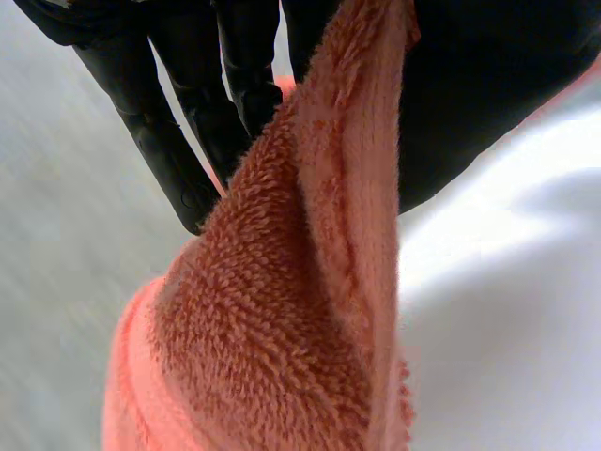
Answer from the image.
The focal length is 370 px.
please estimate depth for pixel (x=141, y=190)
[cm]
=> Approximately 55.1 cm
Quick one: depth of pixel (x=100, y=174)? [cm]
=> Approximately 53.2 cm
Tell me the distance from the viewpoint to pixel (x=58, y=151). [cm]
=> Approximately 51.5 cm
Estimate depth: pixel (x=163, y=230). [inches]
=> Approximately 22.1 in
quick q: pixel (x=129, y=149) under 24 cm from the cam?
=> No
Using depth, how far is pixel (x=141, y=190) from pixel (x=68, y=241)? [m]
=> Approximately 0.122 m
